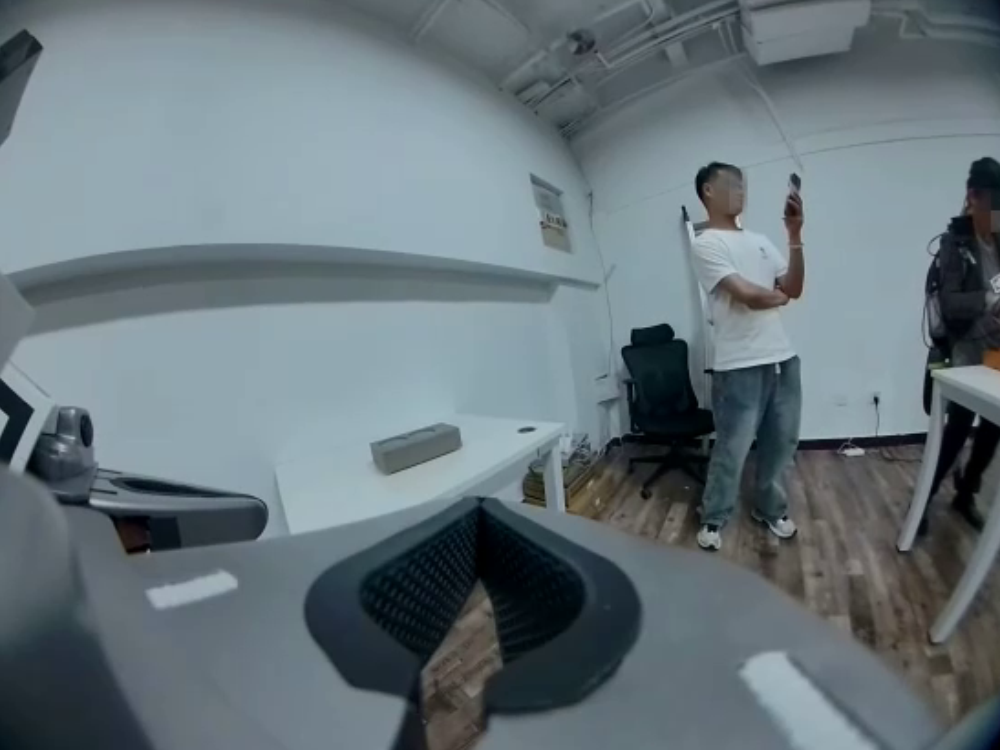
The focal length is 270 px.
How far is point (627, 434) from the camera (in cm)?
244.6
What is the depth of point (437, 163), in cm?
122.0
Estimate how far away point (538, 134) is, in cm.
196.7
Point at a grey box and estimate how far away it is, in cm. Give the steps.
Location: (415, 449)
Edges: (373, 461), (459, 435)
Apparent size = √((459 - 373)² + (461 - 435)²) = 90 px
Actual size ≈ 26.3 cm
Distance from the camera = focal length · actual size / apparent size = 270 · 26.3 / 90 = 78.9 cm
